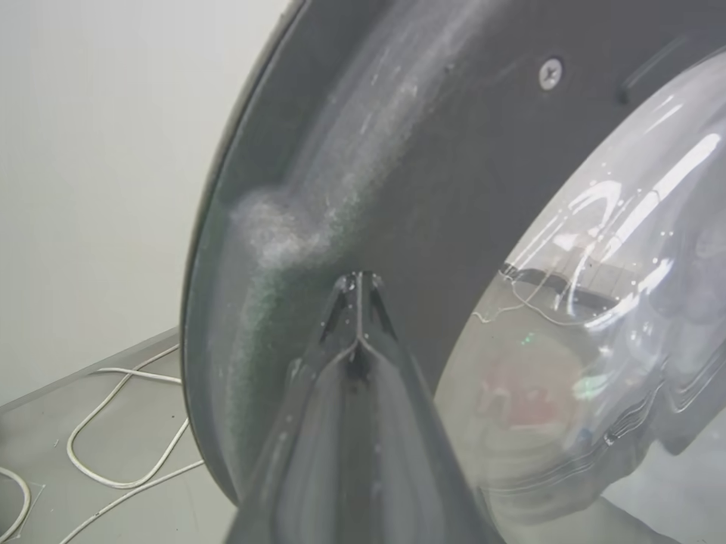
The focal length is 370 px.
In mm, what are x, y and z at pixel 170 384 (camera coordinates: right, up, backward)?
(-423, -247, -822)

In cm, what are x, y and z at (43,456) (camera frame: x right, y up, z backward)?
(-59.3, -34.4, -67.7)

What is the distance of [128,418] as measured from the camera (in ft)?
2.458

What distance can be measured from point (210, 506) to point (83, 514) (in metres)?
0.208

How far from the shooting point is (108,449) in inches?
27.18

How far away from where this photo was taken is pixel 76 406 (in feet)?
2.535

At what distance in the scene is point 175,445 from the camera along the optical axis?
2.285 ft

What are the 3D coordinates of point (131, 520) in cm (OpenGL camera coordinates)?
(-36.7, -39.5, -58.4)

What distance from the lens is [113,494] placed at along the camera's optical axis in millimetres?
620

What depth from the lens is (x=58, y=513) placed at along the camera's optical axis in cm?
59.1

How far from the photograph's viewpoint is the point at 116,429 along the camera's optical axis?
72.6cm

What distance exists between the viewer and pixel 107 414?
757 millimetres

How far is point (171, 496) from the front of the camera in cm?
61.6
